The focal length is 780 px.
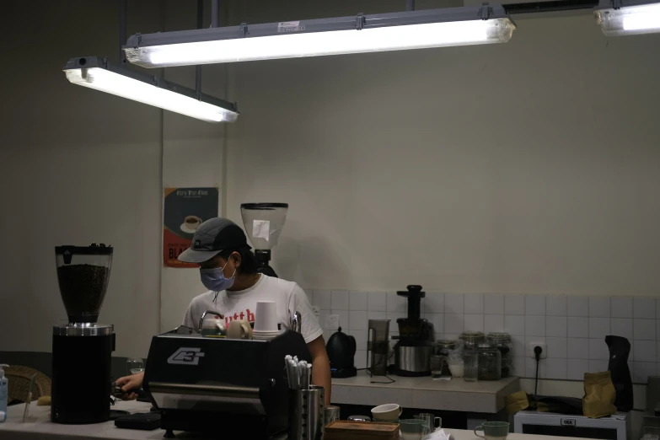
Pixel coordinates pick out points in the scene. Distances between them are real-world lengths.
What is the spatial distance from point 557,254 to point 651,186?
0.68 metres

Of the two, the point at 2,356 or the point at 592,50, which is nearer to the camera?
the point at 592,50

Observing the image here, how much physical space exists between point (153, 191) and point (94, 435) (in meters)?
3.20

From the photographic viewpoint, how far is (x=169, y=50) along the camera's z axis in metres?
3.26

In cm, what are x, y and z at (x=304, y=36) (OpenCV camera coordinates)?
(-10, -71, 305)

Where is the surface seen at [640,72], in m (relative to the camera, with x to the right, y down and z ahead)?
(1.86, -0.88, 4.70)

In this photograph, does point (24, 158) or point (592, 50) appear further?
point (24, 158)

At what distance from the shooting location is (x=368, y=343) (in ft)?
16.3

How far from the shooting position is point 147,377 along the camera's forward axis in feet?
9.00

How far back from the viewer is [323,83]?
540 centimetres

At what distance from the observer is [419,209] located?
16.8 ft

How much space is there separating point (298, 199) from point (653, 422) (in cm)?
263

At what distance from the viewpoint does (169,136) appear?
223 inches

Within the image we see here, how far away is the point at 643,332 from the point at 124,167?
3760mm

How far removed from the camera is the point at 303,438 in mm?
2553

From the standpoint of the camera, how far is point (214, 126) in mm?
5559

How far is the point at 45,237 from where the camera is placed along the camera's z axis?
238 inches

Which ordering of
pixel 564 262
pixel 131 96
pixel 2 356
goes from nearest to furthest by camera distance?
1. pixel 131 96
2. pixel 564 262
3. pixel 2 356

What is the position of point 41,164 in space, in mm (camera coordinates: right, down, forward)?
(-2248, -431, 6109)

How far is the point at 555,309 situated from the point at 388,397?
1228mm

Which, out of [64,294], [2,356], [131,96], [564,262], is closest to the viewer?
[64,294]

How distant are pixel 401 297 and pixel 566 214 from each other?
1160mm

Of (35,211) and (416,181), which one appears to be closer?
(416,181)
